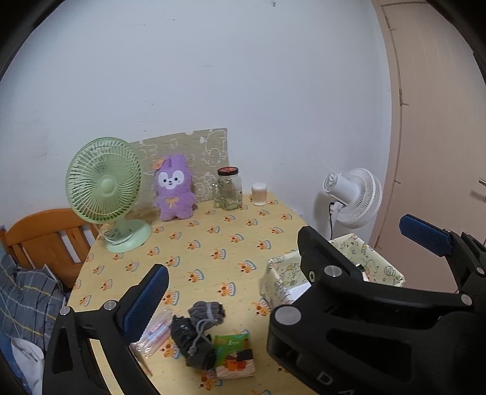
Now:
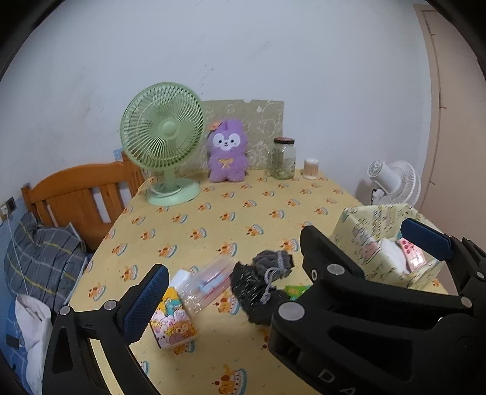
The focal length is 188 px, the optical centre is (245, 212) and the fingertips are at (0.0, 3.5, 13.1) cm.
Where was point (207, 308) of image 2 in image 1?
[155, 353]
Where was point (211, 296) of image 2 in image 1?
[158, 343]
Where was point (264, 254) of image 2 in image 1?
[197, 305]
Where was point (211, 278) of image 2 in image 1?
[155, 329]
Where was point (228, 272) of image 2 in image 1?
[168, 323]
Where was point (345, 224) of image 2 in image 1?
[269, 276]
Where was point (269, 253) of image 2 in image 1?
[201, 305]
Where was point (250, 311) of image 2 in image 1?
[187, 357]
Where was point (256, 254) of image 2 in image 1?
[192, 305]
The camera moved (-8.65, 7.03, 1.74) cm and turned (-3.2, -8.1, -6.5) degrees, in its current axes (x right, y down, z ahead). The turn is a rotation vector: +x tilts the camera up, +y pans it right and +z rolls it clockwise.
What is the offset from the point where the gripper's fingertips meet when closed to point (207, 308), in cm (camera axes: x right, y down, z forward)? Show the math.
Match in image 1: (155, 353)
Lens distortion: too large to triangulate
Estimated depth ≈ 23.1 cm
Right of the camera ≈ -5.2 cm
Down from the camera ≈ 13.3 cm
Offset = (right, down, depth) - fingertips = (-5.2, 13.3, 23.1) - (0.0, 3.5, 13.1) = (-5.2, 9.8, 10.0) cm
Between the fingers? no
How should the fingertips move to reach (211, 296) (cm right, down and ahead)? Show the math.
Match in image 1: (158, 343)
Lens distortion: too large to triangulate
Estimated depth ≈ 24.3 cm
Right of the camera ≈ -4.7 cm
Down from the camera ≈ 11.8 cm
Offset = (right, down, depth) - fingertips = (-4.7, 11.8, 24.3) - (0.0, 3.5, 13.1) = (-4.7, 8.3, 11.2) cm
Between the fingers? no
